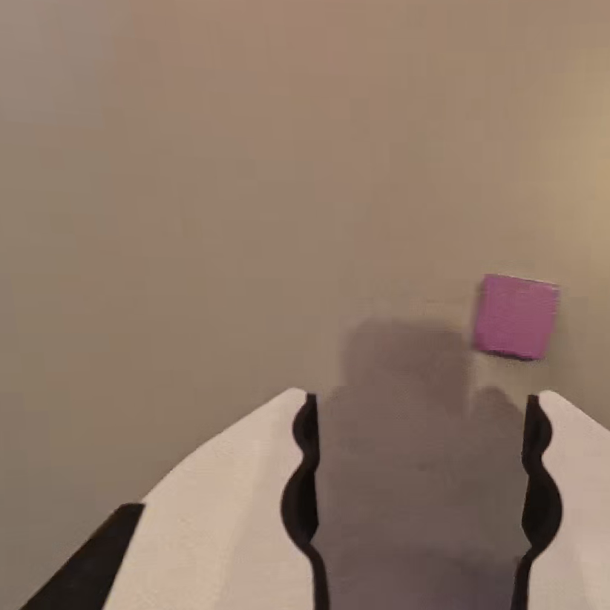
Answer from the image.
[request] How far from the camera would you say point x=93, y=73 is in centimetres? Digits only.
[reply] 26.9
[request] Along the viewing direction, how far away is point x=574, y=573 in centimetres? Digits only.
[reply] 7.0
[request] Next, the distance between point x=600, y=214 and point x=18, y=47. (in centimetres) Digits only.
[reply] 22.6
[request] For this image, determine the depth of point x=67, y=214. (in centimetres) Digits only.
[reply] 27.9
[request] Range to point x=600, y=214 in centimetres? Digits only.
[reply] 20.3
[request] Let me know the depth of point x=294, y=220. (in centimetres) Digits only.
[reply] 24.4
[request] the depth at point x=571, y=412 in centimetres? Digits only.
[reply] 10.8
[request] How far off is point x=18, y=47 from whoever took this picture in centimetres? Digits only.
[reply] 27.9
